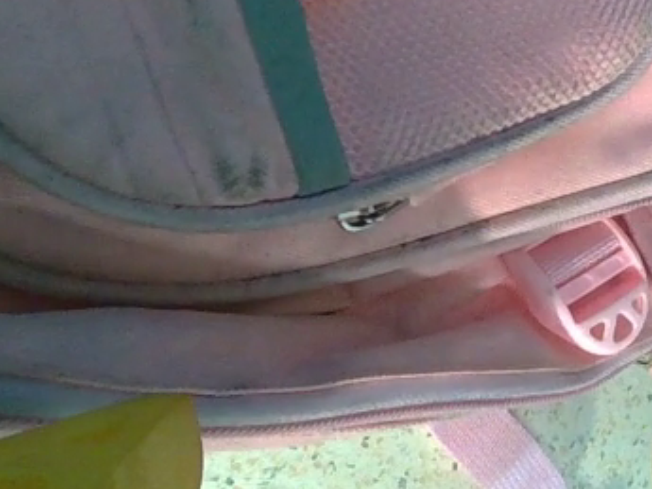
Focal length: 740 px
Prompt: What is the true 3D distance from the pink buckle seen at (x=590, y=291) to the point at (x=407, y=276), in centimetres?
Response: 5.0 centimetres.

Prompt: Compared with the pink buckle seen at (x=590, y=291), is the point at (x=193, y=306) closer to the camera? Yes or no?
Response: Yes.

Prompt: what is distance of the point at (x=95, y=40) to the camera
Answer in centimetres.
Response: 11.4 centimetres.

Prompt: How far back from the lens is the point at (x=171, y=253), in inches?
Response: 5.5 inches.

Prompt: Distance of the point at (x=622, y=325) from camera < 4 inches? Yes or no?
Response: No.

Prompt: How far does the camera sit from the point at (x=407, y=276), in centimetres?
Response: 16.9 centimetres.

